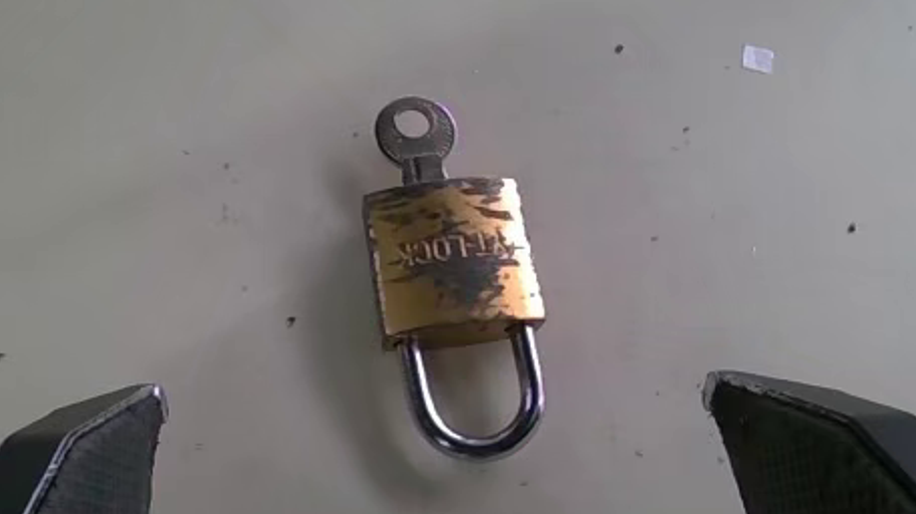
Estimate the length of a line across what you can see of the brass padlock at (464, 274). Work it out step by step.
Real size ~ 2.3 cm
Endpoints: (377, 289), (531, 264)
Size in pixels = sqrt((531 - 377)**2 + (289 - 264)**2) = 156 px
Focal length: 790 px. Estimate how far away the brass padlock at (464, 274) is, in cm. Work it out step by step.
Depth = focal length * real size / size in pixels = 790 * 2.3 / 156 = 11.6 cm
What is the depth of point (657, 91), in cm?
13.9
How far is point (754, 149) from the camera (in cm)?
13.7
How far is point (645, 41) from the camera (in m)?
0.142
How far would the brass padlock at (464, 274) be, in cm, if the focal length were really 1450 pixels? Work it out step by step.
Depth = focal length * real size / size in pixels = 1450 * 2.3 / 156 = 21.4 cm
